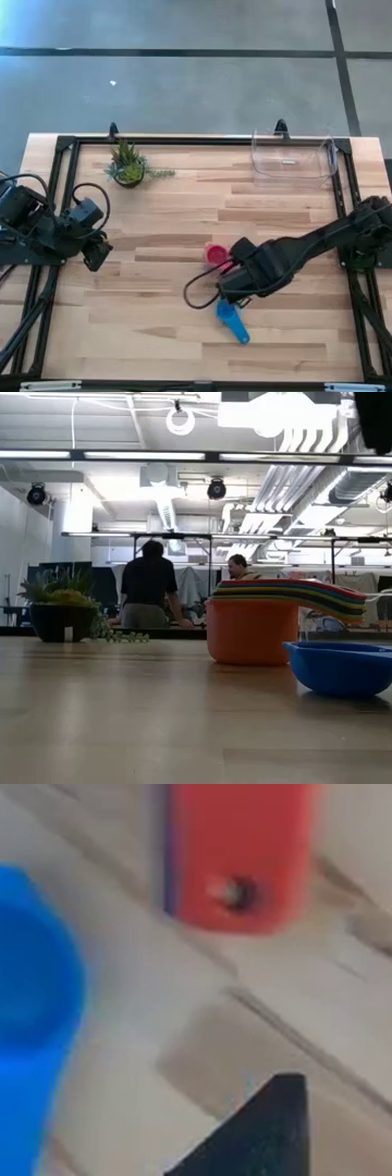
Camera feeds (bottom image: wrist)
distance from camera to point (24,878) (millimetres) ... 244
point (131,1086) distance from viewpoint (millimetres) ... 279
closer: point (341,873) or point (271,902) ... point (271,902)
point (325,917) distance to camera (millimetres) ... 266
